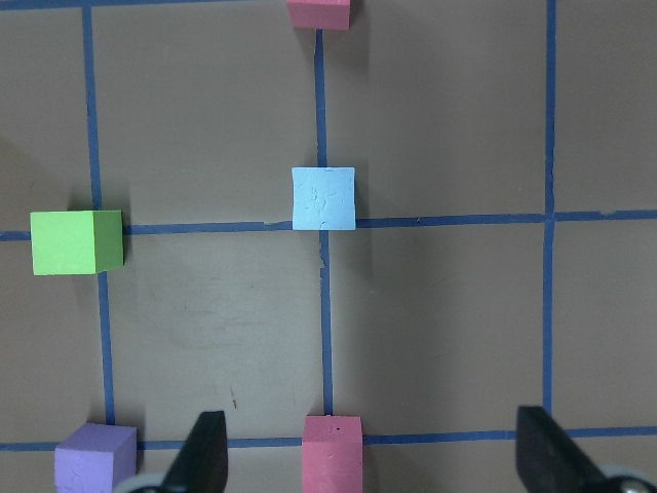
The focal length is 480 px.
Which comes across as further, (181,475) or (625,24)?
(625,24)

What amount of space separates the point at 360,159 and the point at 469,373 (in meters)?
0.260

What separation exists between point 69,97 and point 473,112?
0.426 meters

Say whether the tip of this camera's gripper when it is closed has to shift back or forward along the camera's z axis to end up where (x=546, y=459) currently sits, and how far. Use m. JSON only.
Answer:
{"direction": "back", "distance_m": 0.036}

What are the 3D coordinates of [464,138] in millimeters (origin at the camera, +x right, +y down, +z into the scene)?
(140, -116, 502)

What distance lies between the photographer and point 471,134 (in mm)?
501

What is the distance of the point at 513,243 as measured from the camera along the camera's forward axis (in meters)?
0.509

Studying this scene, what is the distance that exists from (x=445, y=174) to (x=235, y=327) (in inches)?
10.96

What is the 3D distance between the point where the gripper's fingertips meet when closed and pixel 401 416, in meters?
0.390

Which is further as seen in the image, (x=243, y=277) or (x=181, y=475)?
(x=243, y=277)

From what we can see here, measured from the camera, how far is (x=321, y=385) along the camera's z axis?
522mm

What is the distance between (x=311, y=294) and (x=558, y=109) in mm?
326

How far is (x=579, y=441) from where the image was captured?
1.721 ft

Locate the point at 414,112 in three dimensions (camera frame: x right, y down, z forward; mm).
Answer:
(87, -143, 500)

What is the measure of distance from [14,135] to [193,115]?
0.192 m

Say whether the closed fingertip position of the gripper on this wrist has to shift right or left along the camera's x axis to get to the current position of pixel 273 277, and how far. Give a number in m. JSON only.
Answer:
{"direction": "left", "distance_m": 0.075}

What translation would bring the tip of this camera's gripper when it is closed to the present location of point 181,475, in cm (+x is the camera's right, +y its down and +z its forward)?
(-4.8, -0.4, -4.9)

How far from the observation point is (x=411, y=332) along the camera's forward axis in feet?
1.695

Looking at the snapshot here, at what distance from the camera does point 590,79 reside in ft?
1.629

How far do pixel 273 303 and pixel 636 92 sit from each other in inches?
17.45

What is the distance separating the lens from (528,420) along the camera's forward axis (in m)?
0.136

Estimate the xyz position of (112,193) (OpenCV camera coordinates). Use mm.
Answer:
(-233, -58, 508)

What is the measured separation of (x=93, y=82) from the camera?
1.638ft

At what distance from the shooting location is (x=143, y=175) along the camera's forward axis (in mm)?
506
